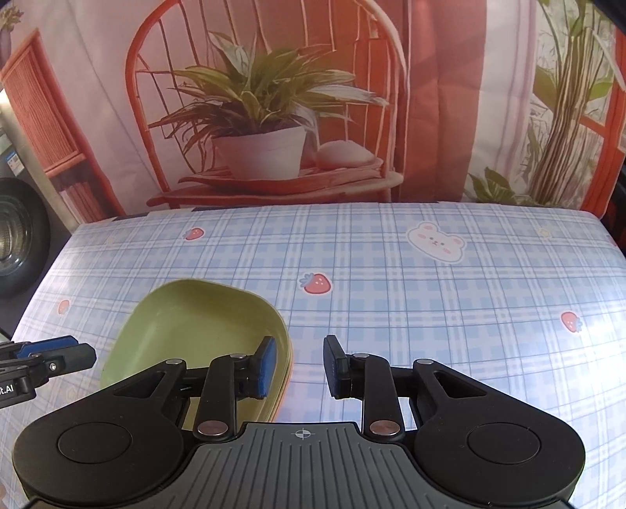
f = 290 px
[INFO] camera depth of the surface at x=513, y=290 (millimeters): 239
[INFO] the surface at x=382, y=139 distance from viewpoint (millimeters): 401
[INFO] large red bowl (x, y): Not in frame
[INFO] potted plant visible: YES
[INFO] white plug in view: NO
